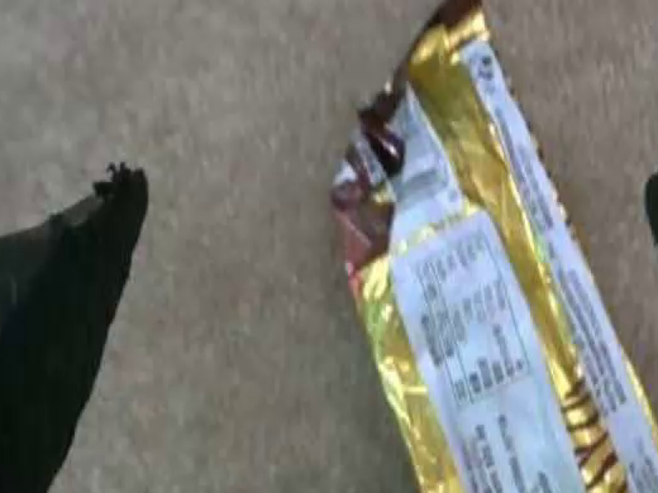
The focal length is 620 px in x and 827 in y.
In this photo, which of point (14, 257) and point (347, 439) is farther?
point (347, 439)

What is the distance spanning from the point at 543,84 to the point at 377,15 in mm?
58

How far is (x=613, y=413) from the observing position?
17.0cm

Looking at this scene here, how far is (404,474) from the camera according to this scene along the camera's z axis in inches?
7.24

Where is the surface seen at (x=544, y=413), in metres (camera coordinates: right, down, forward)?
(0.059, 0.034, 0.169)

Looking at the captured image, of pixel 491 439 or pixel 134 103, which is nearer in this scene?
pixel 491 439

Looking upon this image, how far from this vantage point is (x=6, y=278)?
89 millimetres

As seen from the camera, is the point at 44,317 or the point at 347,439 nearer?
the point at 44,317

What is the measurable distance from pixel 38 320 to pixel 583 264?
14.6 centimetres

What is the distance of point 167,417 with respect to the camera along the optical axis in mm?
190

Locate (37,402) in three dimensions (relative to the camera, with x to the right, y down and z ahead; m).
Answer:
(-0.041, 0.016, 0.088)

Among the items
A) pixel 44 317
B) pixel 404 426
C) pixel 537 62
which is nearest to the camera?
pixel 44 317

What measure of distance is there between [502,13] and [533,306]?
0.077 m

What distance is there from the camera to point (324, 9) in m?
0.206

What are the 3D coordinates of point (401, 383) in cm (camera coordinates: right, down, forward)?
(2.0, 2.8, 16.9)

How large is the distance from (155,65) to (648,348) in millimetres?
171

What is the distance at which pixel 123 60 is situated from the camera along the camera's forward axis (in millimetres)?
208

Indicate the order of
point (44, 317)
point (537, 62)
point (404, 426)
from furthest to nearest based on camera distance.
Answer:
point (537, 62) → point (404, 426) → point (44, 317)

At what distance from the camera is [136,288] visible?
7.74 inches

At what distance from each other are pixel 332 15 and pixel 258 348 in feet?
0.283

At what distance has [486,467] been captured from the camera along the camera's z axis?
166 mm

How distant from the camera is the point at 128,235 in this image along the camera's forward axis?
0.118m
